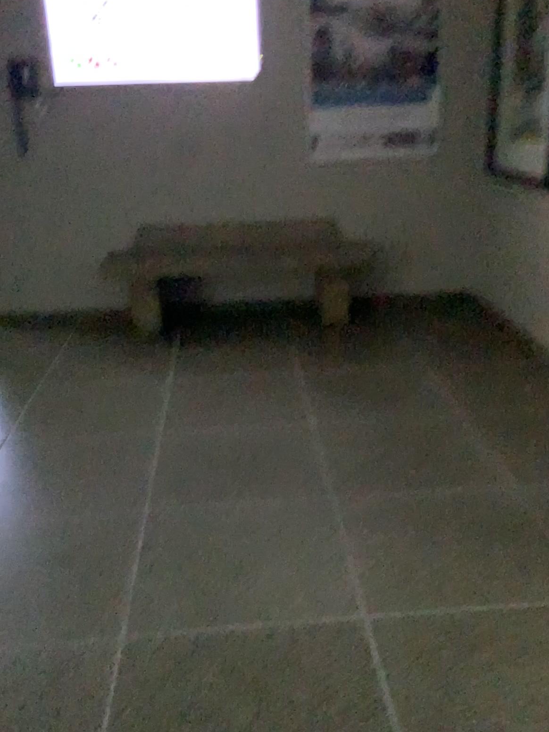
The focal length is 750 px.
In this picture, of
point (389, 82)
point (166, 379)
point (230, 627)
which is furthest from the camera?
point (389, 82)

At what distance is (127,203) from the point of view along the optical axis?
4933 mm

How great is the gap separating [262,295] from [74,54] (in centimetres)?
182

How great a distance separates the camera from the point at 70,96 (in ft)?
15.4

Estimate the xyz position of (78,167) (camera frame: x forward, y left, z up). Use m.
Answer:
(4.83, 1.25, 1.26)

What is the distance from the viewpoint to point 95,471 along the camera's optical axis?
2.94m

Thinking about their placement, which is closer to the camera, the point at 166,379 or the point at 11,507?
the point at 11,507

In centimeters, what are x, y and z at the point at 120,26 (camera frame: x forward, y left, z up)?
(453, 91, 202)

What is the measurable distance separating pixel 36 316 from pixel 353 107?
2.47 meters

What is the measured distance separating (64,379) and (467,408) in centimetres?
202

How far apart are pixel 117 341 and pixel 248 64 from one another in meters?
1.88

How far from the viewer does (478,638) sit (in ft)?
6.44

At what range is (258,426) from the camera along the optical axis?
3.27 meters

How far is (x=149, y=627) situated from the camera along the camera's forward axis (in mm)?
2068

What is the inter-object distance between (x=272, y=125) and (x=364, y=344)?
5.30 feet

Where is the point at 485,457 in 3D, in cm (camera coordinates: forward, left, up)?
(291, -82, -36)

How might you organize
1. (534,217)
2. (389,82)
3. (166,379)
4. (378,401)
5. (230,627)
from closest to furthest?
(230,627) < (378,401) < (166,379) < (534,217) < (389,82)

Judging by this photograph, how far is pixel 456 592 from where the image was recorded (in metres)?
2.15

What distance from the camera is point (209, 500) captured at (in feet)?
8.87

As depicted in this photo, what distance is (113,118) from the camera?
187 inches

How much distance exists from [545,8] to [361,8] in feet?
3.77

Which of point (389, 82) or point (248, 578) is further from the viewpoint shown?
point (389, 82)
